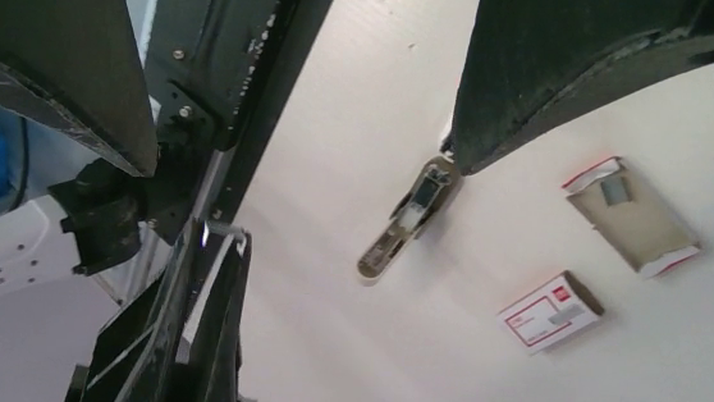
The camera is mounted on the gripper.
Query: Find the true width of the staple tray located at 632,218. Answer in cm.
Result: 4.3 centimetres
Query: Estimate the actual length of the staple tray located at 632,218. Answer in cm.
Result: 8.0 centimetres
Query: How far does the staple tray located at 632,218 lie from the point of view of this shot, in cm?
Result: 34.5 centimetres
